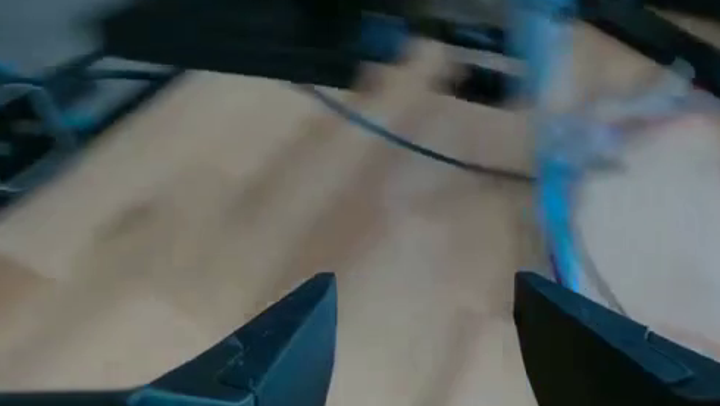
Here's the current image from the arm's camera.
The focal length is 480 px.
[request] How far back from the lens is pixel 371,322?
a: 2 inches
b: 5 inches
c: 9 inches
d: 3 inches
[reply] c
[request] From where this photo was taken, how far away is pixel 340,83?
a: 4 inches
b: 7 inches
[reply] b
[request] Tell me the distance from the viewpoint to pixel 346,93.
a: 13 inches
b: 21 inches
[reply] a
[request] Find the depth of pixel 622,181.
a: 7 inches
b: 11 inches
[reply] b
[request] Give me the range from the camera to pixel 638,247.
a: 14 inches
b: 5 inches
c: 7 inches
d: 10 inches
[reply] d
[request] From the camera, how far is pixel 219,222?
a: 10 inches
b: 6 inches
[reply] a
